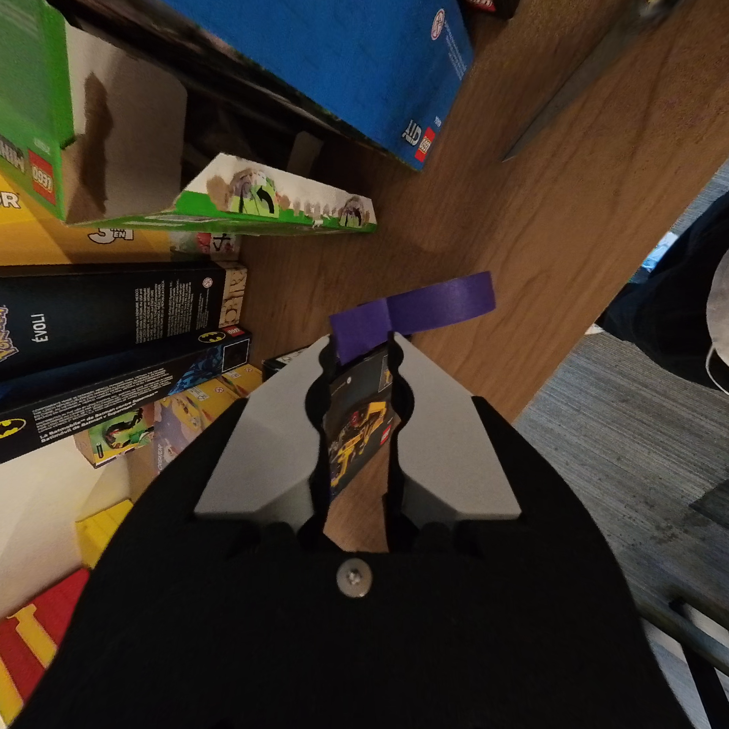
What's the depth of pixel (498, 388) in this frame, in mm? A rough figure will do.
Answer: 267
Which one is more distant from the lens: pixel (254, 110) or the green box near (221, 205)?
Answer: pixel (254, 110)
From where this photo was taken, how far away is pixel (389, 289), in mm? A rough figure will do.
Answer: 288
